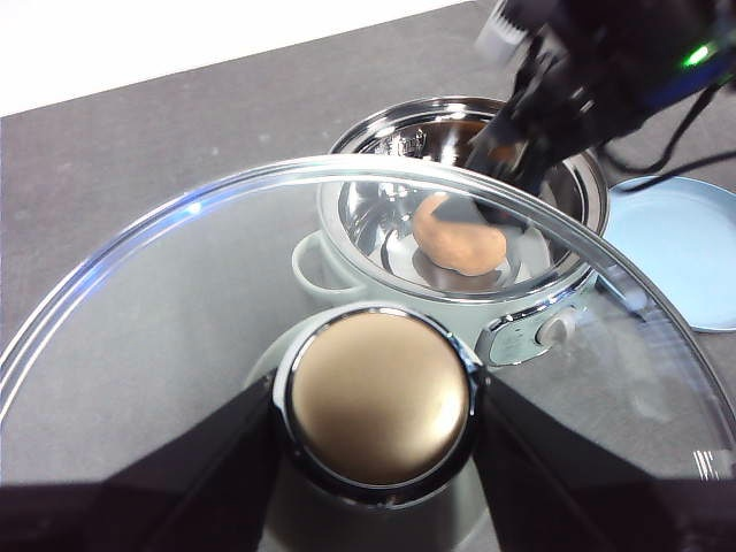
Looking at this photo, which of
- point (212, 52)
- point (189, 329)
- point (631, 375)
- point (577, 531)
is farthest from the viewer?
point (212, 52)

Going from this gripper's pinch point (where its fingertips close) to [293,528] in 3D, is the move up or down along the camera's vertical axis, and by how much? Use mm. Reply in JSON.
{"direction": "down", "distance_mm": 27}

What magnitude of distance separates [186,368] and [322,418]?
428 millimetres

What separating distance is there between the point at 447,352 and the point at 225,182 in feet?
0.359

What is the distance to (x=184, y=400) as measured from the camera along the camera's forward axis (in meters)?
0.474

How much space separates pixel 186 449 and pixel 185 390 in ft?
1.388

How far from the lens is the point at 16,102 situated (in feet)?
2.417

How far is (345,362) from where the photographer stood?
0.107 m

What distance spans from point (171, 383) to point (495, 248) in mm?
317

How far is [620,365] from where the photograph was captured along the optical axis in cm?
48.0

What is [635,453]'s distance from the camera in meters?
0.432

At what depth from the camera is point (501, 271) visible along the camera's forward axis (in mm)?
437

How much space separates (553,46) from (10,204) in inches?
25.56

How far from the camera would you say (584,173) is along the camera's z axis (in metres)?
0.444

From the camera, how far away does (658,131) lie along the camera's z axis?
26.27 inches

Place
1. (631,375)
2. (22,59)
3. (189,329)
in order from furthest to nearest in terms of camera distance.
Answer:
(22,59), (189,329), (631,375)

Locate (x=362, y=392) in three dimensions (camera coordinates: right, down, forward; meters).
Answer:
(-0.003, 0.023, 0.103)

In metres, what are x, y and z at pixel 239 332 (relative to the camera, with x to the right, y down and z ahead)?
(-0.133, 0.055, 0.506)

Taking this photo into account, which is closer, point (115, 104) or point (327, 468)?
point (327, 468)

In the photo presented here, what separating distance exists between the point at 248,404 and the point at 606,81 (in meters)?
0.270

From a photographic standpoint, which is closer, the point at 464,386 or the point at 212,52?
the point at 464,386

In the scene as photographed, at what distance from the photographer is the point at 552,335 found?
1.326ft

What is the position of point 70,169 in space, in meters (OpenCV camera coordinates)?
(-0.393, -0.138, 0.674)

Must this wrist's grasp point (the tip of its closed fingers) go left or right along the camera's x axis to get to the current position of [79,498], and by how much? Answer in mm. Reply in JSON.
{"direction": "left", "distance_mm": 31}

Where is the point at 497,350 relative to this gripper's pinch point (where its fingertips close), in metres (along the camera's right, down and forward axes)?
(0.093, 0.030, 0.268)

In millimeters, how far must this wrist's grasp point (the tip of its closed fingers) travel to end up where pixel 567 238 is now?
93
